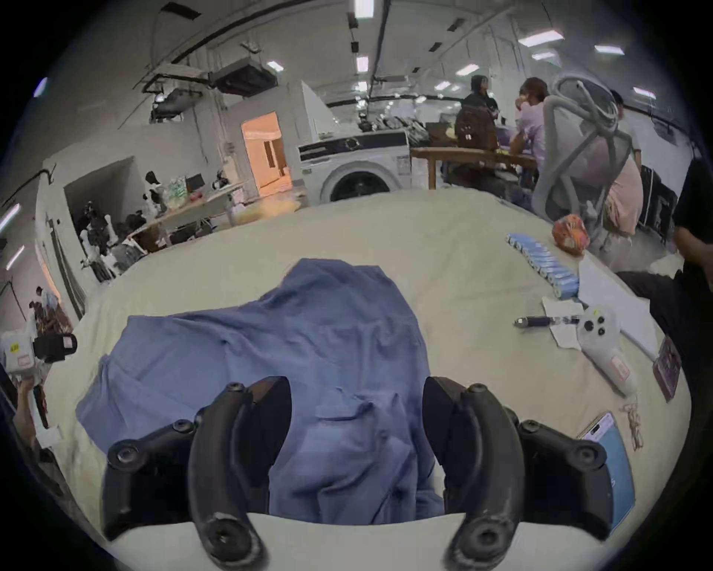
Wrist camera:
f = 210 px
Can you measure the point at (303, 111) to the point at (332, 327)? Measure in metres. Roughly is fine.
6.27 metres
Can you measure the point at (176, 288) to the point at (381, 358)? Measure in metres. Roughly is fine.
0.56 metres
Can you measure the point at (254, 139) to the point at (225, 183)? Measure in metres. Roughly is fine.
2.86 metres
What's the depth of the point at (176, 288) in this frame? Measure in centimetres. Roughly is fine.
43 centimetres
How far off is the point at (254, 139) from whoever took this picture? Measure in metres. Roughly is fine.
4.53 metres
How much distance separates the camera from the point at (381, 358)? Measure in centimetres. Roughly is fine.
19 centimetres
